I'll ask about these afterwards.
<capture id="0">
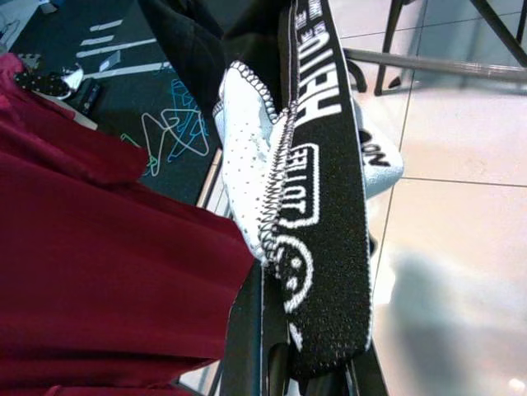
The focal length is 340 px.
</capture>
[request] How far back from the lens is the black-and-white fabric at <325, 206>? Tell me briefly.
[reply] About 0.079 meters from the camera.
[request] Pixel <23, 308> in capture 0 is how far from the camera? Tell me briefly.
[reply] Roughly 0.317 meters from the viewpoint.
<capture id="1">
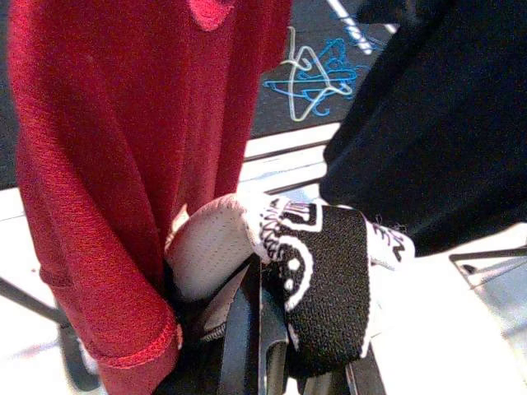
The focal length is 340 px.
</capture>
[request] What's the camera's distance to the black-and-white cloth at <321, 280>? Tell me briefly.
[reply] 0.068 meters from the camera.
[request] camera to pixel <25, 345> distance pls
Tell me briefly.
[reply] About 0.694 meters from the camera.
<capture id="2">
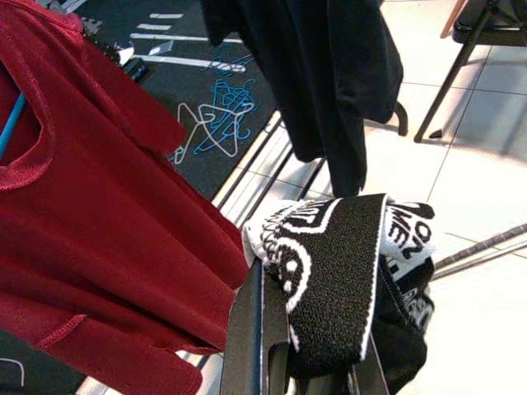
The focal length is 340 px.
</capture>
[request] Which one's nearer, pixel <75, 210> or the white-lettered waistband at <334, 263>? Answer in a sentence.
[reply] The nearer one is the white-lettered waistband at <334, 263>.
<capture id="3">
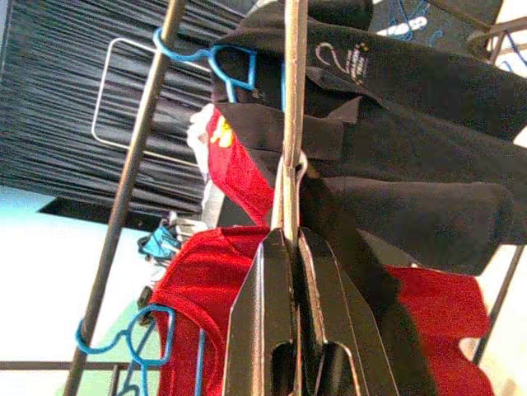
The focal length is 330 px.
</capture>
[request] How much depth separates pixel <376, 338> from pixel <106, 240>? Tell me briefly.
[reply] 0.385 meters behind.
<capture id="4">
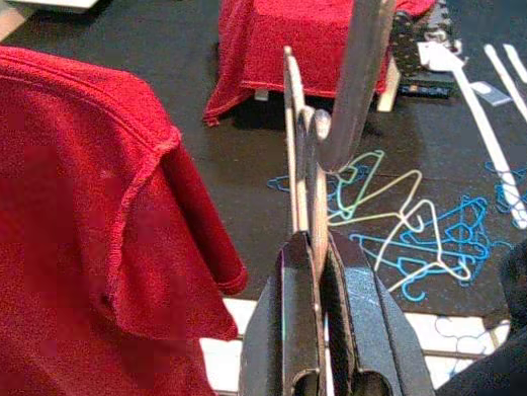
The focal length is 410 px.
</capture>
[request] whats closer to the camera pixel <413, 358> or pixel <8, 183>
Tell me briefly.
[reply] Looks like pixel <413, 358>.
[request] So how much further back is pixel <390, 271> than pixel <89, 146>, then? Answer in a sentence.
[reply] I'd say 0.826 meters.
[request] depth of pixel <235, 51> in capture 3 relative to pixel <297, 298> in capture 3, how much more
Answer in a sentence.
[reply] Depth difference is 0.342 meters.
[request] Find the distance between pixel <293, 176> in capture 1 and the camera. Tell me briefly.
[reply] Approximately 1.031 meters.
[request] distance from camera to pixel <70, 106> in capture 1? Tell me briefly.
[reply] 0.091 meters.
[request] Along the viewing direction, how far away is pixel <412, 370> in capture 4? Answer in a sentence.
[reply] The camera is 0.068 meters from pixel <412, 370> in capture 4.
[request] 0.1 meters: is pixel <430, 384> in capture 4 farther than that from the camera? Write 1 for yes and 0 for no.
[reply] 0
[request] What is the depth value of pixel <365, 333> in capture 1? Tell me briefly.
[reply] 0.064 meters from the camera.
